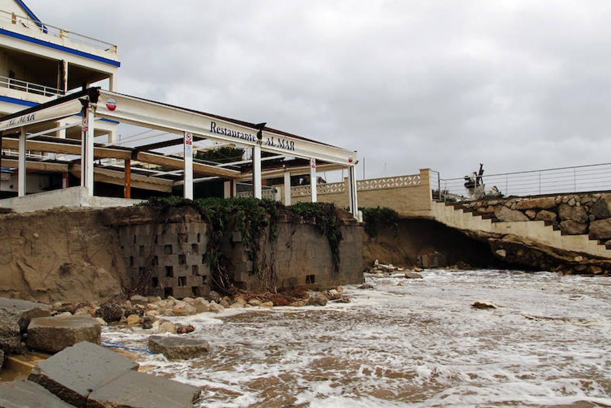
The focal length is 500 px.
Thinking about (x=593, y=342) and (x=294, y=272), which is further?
(x=294, y=272)

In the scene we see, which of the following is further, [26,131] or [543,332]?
[26,131]

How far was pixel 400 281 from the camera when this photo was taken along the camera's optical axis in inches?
750

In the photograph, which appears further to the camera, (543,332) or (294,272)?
(294,272)

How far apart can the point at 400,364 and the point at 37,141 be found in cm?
1519

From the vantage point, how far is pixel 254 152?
16220 mm

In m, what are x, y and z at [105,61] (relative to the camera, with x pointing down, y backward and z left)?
(-7.93, -28.07, 11.11)

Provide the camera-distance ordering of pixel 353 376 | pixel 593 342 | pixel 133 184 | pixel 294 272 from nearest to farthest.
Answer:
1. pixel 353 376
2. pixel 593 342
3. pixel 294 272
4. pixel 133 184

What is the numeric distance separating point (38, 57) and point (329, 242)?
65.0ft

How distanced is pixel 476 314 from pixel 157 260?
7.12 metres

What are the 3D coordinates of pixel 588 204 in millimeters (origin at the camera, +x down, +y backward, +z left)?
(28, -22739, -12648)

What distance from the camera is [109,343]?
708cm

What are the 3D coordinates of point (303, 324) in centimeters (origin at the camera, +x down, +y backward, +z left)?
(223, -925, 4)

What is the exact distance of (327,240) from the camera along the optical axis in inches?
622

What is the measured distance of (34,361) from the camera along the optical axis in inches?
213

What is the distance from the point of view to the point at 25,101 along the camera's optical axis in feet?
77.5

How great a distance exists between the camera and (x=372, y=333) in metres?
8.32

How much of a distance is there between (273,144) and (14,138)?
8.48 metres

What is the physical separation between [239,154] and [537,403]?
1139 inches

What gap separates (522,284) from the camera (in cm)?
1792

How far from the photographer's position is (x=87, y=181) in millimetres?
12044

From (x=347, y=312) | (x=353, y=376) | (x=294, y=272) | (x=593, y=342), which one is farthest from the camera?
(x=294, y=272)

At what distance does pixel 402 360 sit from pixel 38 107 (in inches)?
468
